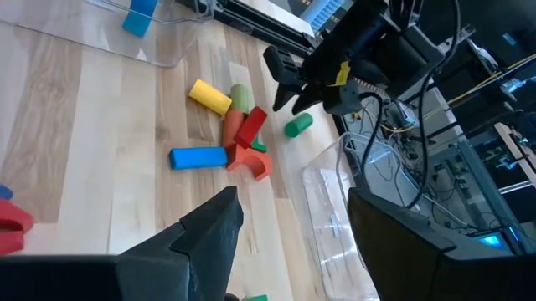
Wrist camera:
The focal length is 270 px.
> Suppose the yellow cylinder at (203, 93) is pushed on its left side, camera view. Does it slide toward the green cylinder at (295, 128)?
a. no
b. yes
b
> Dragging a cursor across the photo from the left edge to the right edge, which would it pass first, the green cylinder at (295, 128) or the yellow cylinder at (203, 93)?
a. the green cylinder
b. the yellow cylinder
b
